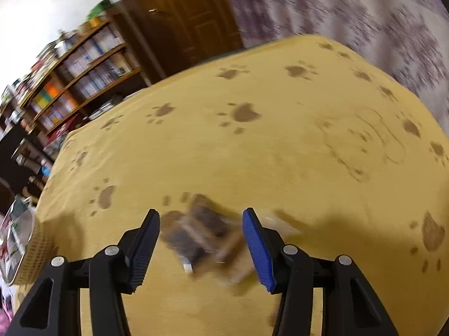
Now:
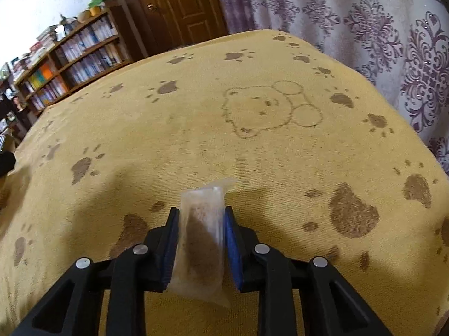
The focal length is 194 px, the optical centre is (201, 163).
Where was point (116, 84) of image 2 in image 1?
[160, 104]
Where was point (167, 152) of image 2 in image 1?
[295, 203]
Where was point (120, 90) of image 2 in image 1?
[172, 114]
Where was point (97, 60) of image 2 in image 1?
[105, 72]
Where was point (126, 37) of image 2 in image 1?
[134, 45]
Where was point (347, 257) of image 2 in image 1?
[431, 266]
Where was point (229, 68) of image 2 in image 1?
[303, 88]
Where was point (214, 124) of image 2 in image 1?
[329, 165]
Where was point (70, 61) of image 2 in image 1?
[76, 76]
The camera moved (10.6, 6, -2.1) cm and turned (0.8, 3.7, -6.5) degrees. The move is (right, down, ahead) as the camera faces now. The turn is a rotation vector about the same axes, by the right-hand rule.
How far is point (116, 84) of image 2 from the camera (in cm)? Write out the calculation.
Same point in image 1: (160, 104)
Lens distortion: too large to triangulate
Depth by eye ≈ 40.2 cm
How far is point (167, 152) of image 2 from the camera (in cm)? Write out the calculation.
Same point in image 1: (295, 203)
Lens distortion: too large to triangulate
Depth by eye ≈ 19.0 cm
